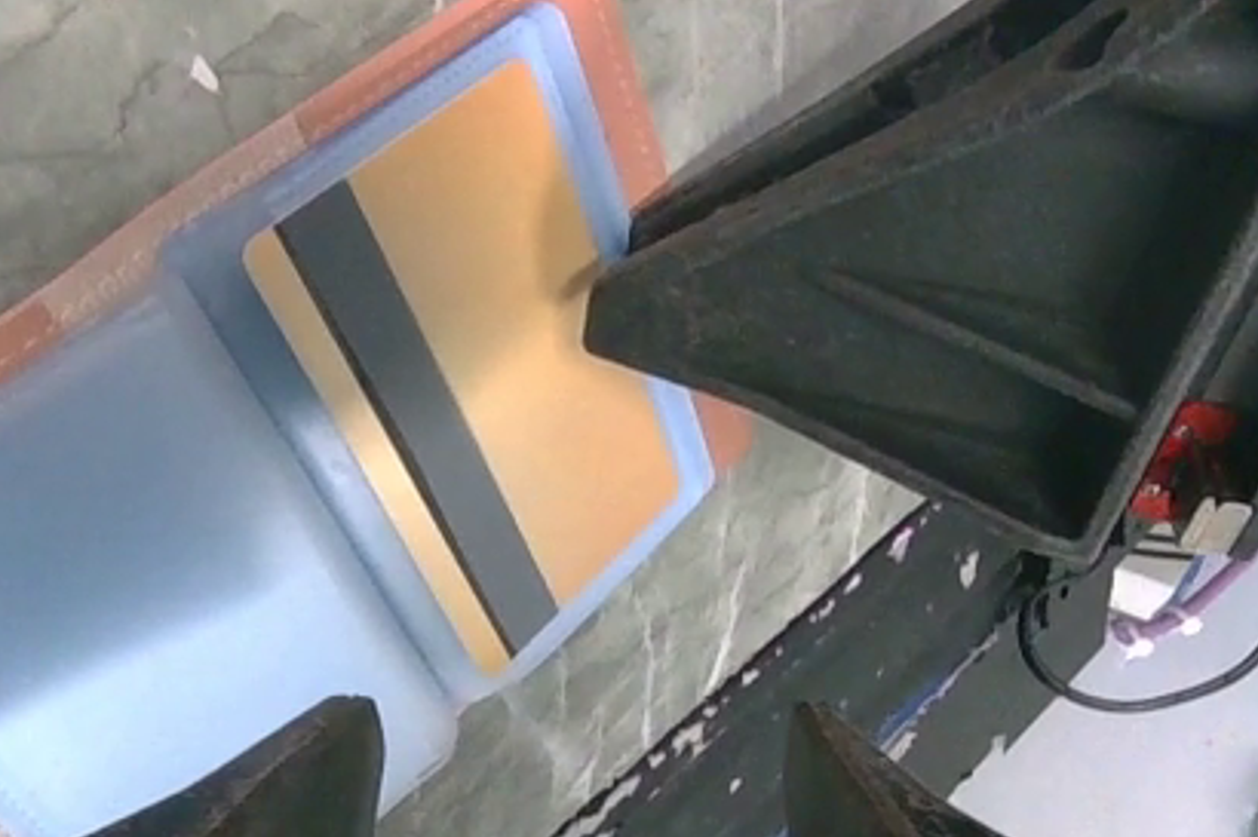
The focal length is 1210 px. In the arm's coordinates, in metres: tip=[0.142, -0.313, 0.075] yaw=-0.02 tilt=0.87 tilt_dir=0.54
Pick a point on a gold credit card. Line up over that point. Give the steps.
Gold credit card: pixel (428, 283)
Where the gripper would land: (375, 588)
Gap right in the image ≈ 0.013 m
Gap up in the image ≈ 0.045 m
Image right, in the arm's axes = (cos(yaw), sin(yaw)) = (cos(-0.02), sin(-0.02)) = (1.000, -0.020)
Image up, in the arm's axes = (-sin(yaw), cos(yaw)) = (0.020, 1.000)
Move = gap right × image right + gap up × image up = 0.013 × (1.000, -0.020) + 0.045 × (0.020, 1.000) = (0.014, 0.045) m
New position = tip + move = (0.142, -0.313) + (0.014, 0.045) = (0.156, -0.268) m
Length of the move = √(0.014² + 0.045²) = 0.047 m
Lined up before moving (within 0.02 m)? 0.047 ≥ 0.02, so no
